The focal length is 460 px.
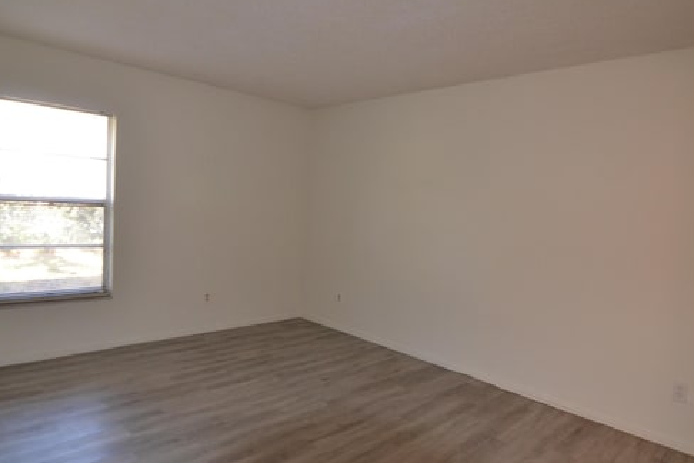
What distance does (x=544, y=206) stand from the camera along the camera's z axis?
357 cm

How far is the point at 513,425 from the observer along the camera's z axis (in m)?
3.12

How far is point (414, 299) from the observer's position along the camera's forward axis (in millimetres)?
4500

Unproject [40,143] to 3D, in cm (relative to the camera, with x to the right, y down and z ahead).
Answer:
(-251, -72, 382)

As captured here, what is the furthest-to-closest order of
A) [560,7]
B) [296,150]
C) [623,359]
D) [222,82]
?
[296,150] > [222,82] > [623,359] > [560,7]

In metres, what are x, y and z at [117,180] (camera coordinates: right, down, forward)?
(-2.08, -0.46, 4.20)

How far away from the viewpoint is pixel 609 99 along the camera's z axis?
127 inches

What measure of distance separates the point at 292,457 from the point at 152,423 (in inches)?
37.9

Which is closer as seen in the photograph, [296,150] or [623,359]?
[623,359]

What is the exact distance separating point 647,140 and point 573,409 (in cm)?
198

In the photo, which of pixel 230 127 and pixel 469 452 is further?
pixel 230 127

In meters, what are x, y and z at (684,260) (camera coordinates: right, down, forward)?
(2.16, 0.19, 2.90)

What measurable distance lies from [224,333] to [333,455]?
2.57m

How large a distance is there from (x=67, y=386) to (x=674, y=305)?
424 cm

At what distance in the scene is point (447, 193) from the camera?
424 centimetres

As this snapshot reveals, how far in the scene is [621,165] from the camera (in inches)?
124

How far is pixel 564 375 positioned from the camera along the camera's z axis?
11.3 feet

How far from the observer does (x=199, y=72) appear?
421 cm

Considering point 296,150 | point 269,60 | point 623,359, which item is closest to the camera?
point 623,359

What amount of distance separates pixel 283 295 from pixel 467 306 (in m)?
2.41

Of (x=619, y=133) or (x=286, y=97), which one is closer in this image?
(x=619, y=133)

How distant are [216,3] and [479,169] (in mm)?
2439

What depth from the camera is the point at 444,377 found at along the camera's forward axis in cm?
395
